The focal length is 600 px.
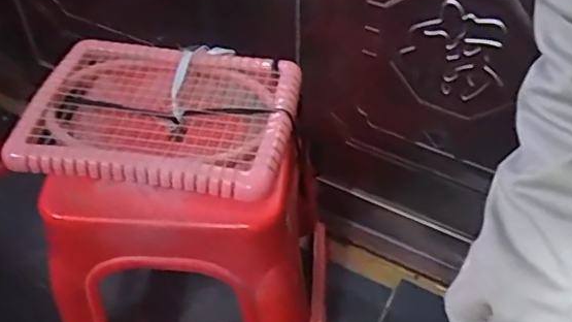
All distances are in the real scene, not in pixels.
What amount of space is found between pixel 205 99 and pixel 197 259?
0.661ft

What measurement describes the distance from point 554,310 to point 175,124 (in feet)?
1.839

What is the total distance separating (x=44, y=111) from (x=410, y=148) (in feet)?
1.865

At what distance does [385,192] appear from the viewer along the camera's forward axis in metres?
1.152

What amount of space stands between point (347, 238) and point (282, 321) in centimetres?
37.5

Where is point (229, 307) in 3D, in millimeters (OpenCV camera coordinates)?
(-97, 251, 1038)

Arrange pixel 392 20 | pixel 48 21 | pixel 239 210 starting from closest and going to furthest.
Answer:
pixel 239 210
pixel 392 20
pixel 48 21

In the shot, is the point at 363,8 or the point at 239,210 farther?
the point at 363,8

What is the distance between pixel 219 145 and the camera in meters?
0.706

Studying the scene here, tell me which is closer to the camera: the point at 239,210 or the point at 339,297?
the point at 239,210

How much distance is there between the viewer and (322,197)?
3.737 ft

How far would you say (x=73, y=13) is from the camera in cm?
118.0

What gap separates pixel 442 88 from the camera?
861mm

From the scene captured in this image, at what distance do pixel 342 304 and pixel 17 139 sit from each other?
2.049ft

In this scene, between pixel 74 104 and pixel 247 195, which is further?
pixel 74 104

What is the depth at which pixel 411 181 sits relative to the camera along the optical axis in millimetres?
1161

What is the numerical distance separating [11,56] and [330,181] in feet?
2.677

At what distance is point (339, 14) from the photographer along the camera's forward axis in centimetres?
88.9

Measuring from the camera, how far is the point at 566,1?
0.253 meters

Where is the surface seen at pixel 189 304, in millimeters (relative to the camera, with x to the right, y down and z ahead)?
(-169, 251, 1052)

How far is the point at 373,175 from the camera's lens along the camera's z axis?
1.118m

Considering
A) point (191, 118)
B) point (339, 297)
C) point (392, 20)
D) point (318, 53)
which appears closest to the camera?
point (191, 118)

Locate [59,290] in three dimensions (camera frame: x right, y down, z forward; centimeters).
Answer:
(-27.9, 15.9, 74.7)
